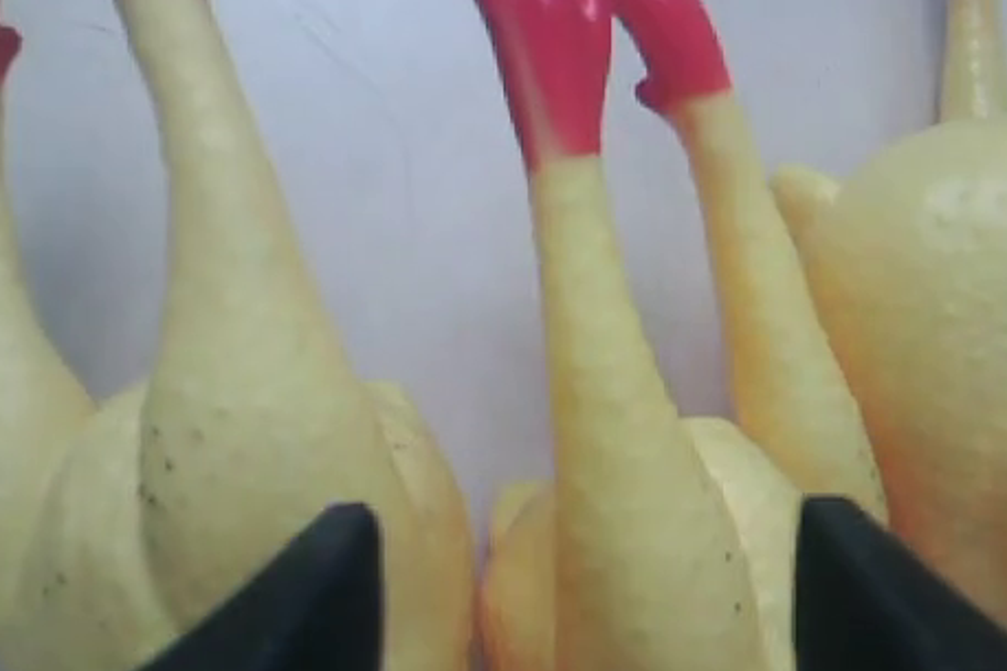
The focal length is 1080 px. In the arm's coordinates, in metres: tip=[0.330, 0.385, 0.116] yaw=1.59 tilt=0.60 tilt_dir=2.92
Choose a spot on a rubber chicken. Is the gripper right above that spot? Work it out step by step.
Rubber chicken: pixel (1005, 269)
Going straight down, the gripper lands at: (513, 568)
Gap right in the picture ~ 0.088 m
Gap up in the picture ~ 0.057 m
Picture right, in the arm's axes = (cos(yaw), sin(yaw)) = (cos(1.59), sin(1.59)) = (-0.019, 1.000)
Picture up, in the arm's axes = (-sin(yaw), cos(yaw)) = (-1.000, -0.019)
Move = gap right * picture right + gap up * picture up = 0.088 * (-0.019, 1.000) + 0.057 * (-1.000, -0.019) = (-0.059, 0.087) m
New position = tip + move = (0.330, 0.385) + (-0.059, 0.087) = (0.271, 0.472) m
Length of the move = sqrt((-0.059)**2 + 0.087**2) = 0.105 m
Lined up (within 0.02 m)? 0.105 >= 0.02, so no
